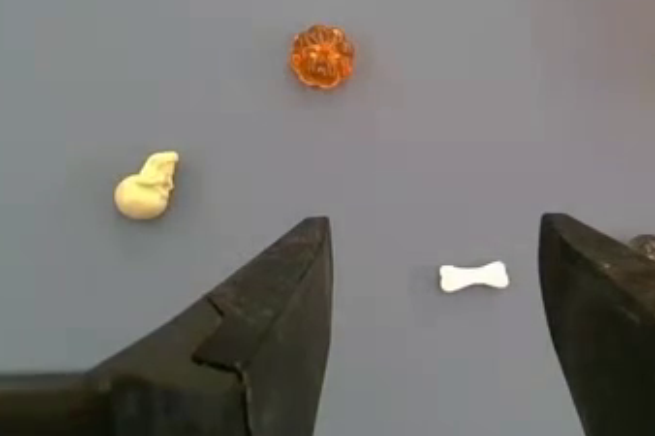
A card covers exactly one half of the image, left or right. Which half must it be if the white bone is hidden?
Right.

Scanning this image right to left, as in Arabic, would you reach the white bone before or after the centre?
Before.

